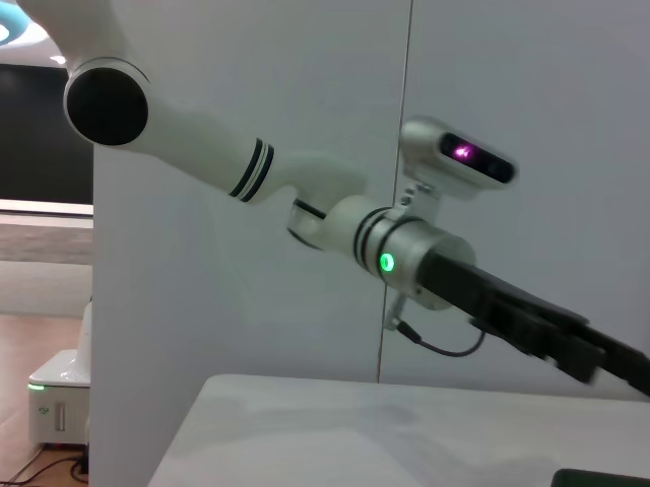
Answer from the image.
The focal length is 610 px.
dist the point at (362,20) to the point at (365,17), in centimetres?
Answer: 0.5 cm
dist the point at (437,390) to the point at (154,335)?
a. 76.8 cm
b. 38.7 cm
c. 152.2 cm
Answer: b
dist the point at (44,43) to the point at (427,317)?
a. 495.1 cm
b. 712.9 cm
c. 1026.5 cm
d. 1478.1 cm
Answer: a
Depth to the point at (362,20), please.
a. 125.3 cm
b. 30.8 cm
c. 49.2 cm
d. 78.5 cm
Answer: d
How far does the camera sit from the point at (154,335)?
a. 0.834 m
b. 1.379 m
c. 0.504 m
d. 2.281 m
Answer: a
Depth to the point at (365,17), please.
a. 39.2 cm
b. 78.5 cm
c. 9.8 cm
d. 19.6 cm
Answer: b
